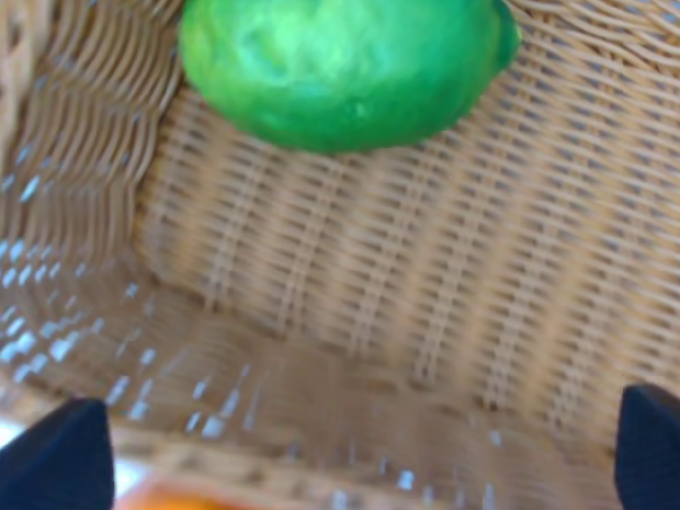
farther of the spot at pixel [676, 310] and the spot at pixel [667, 403]	The spot at pixel [676, 310]
the spot at pixel [650, 346] depth from viewpoint	25 centimetres
est. distance the spot at pixel [650, 346] to the spot at pixel [666, 238]	4 centimetres
dist the spot at pixel [676, 310] to the spot at pixel [667, 403]	17 centimetres
